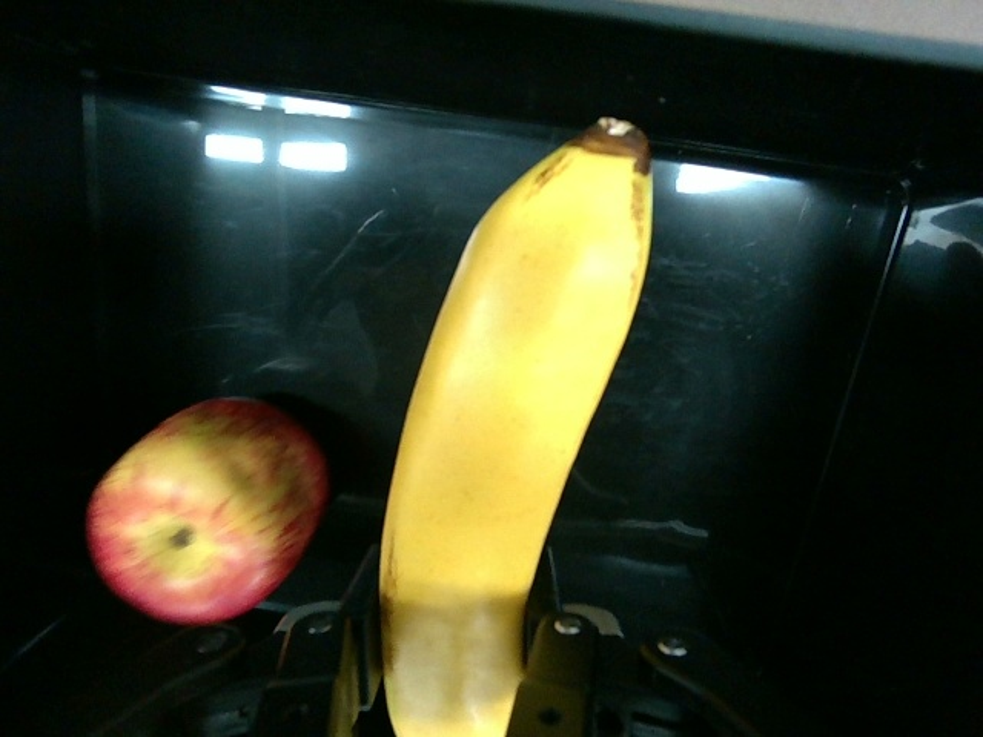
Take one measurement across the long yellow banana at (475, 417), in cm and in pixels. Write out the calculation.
Real size ~ 3.4 cm
Edge pixels: (410, 398), (578, 449)
Apparent size = sqrt((578 - 410)**2 + (449 - 398)**2) = 176 px
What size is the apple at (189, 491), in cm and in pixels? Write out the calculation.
Real size ~ 6.5 cm
Edge pixels: (138, 440), (280, 582)
Apparent size = sqrt((280 - 138)**2 + (582 - 440)**2) = 201 px
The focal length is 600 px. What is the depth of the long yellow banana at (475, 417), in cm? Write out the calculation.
Distance from the camera = focal length * real size / apparent size = 600 * 3.4 / 176 = 11.6 cm
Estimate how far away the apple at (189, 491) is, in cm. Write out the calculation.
Distance from the camera = focal length * real size / apparent size = 600 * 6.5 / 201 = 19.4 cm
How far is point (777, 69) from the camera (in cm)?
12.9
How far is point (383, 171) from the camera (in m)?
0.22
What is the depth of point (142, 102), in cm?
21.6
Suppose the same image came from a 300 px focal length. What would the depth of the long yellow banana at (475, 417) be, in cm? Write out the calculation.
Distance from the camera = focal length * real size / apparent size = 300 * 3.4 / 176 = 5.8 cm
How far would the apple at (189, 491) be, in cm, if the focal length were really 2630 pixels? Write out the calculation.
Distance from the camera = focal length * real size / apparent size = 2630 * 6.5 / 201 = 85.0 cm
